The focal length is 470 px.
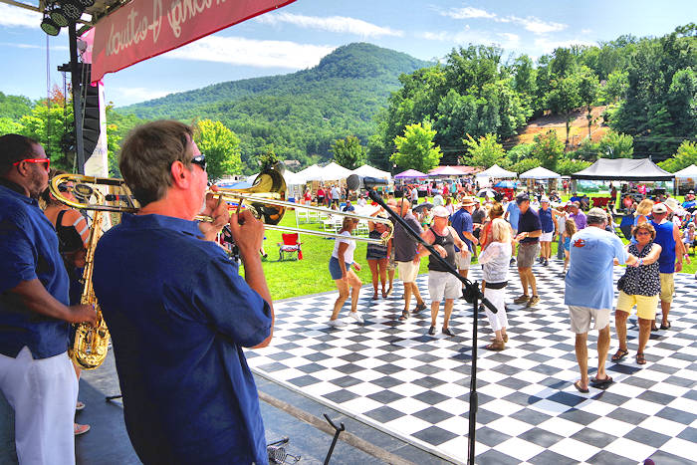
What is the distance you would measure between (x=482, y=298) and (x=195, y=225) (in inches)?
62.2

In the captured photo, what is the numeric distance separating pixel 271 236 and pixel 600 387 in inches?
585

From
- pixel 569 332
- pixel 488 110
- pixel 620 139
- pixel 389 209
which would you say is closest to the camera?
pixel 389 209

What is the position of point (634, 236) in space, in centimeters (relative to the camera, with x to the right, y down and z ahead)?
(342, 5, 558)

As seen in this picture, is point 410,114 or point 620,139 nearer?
point 620,139

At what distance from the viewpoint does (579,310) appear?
4.78 m

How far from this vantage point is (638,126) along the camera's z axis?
5397 centimetres

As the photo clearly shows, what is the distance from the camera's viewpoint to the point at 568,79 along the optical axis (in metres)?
77.6

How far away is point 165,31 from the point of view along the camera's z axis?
3.24 m

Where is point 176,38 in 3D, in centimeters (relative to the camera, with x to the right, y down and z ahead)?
(-113, -128, 308)

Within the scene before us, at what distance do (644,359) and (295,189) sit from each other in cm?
4025

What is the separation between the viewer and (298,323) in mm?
7473

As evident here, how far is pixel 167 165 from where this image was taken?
1270 millimetres

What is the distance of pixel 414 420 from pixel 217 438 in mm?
3345

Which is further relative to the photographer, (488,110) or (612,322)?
(488,110)

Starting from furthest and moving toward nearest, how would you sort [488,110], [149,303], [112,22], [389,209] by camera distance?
[488,110], [112,22], [389,209], [149,303]

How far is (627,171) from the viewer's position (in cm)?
2067

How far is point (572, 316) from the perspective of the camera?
4848 mm

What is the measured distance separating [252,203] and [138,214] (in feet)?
4.98

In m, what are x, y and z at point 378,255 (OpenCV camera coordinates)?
(0.55, 0.41, 8.41)

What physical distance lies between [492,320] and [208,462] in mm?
5269

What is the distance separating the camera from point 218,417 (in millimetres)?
1255

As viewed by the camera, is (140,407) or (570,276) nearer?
(140,407)
